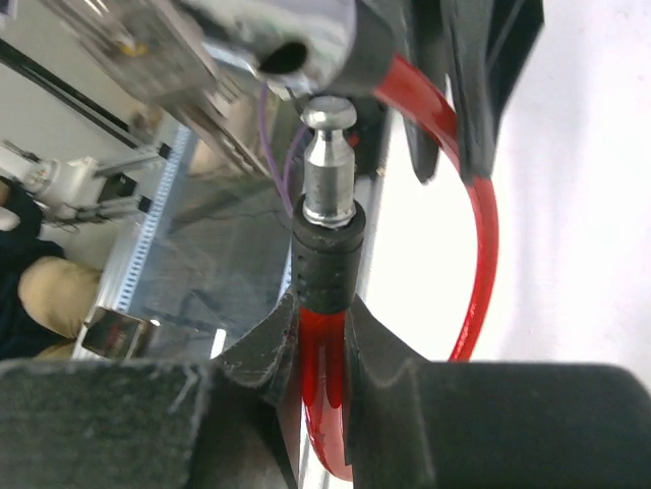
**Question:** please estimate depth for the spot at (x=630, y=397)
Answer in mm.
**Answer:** Looking through the camera, the spot at (x=630, y=397) is about 33 mm away.

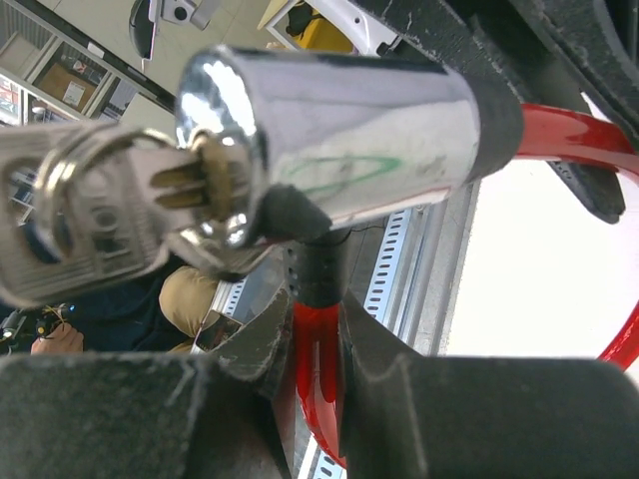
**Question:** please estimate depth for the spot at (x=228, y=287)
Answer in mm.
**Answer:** Looking through the camera, the spot at (x=228, y=287) is about 798 mm away.

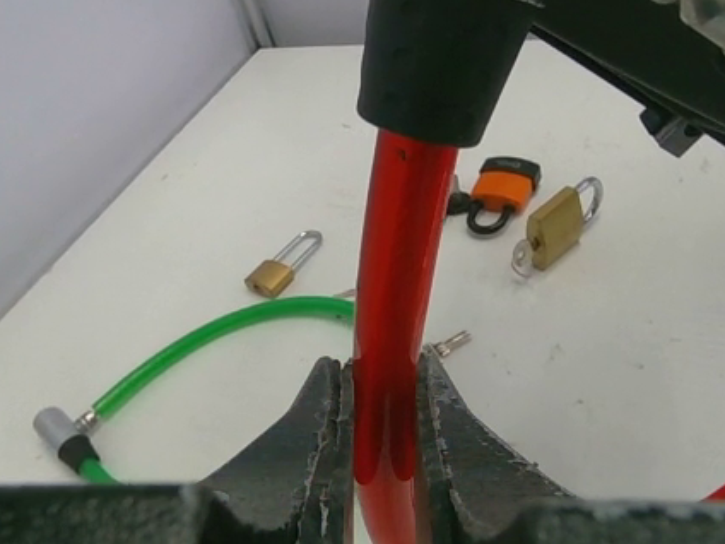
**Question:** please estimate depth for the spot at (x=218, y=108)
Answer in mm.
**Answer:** Looking through the camera, the spot at (x=218, y=108) is about 772 mm away.

